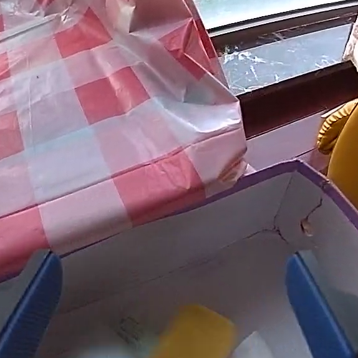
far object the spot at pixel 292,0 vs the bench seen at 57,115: the spot at pixel 292,0
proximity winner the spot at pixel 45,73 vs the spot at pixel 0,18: the spot at pixel 45,73
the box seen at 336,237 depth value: 0.310 m
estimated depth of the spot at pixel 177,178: 0.269 m
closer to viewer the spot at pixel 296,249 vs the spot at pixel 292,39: the spot at pixel 296,249
